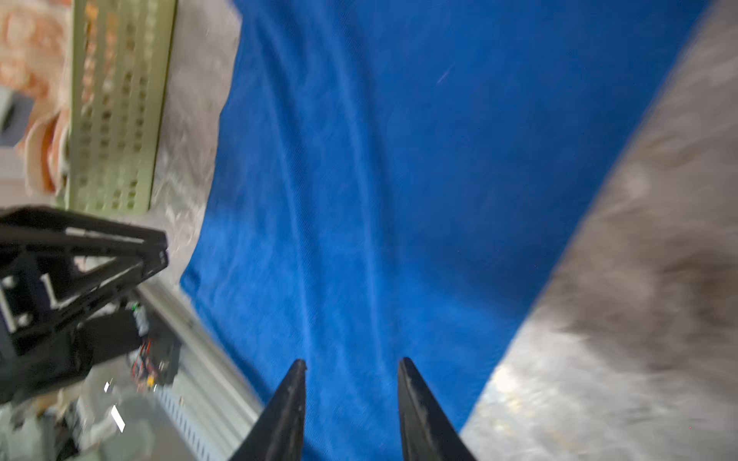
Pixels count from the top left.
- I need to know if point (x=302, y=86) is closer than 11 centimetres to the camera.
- no
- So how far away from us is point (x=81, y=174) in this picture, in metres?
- about 0.287 metres
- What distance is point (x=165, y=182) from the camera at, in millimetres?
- about 333 millimetres
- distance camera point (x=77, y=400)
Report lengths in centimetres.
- about 58.6 centimetres
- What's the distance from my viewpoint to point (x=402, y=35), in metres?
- about 0.148 metres
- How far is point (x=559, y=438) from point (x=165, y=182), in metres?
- about 0.427 metres
